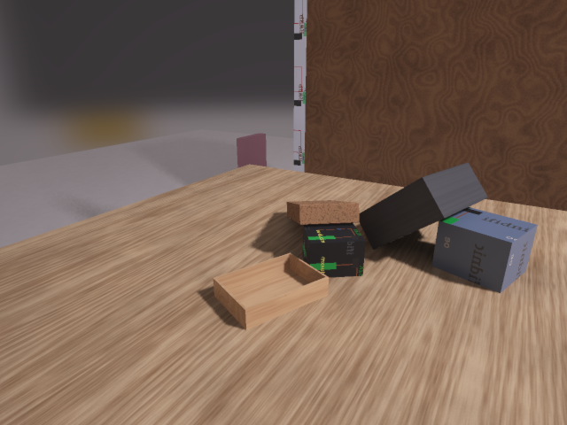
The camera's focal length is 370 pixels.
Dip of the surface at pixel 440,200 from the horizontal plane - 51 deg
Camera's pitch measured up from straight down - 69 deg
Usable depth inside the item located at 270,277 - 16 mm
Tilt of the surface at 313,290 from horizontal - 90 deg
